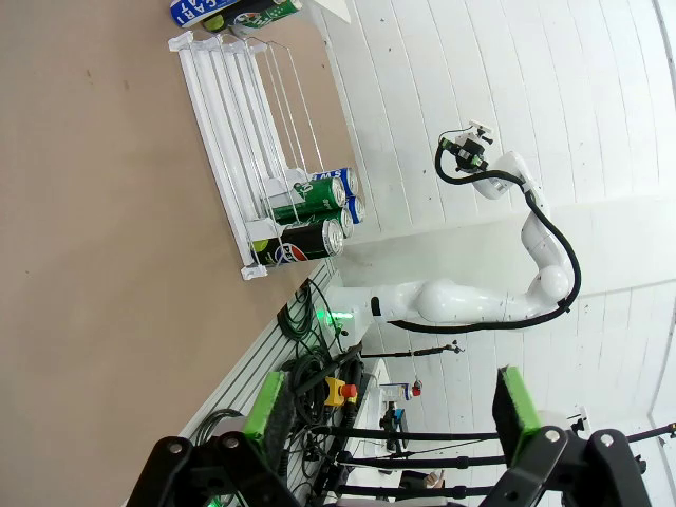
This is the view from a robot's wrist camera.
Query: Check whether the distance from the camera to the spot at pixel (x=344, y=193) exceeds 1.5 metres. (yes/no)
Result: No.
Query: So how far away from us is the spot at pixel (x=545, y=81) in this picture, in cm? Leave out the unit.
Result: 158.2
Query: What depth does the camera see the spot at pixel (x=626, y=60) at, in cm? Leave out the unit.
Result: 137.0
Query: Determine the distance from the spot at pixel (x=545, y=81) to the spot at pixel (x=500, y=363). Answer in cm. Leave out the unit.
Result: 169.3
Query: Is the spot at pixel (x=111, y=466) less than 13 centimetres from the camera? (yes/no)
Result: No.
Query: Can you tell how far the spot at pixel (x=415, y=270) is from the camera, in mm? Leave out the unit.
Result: 2159
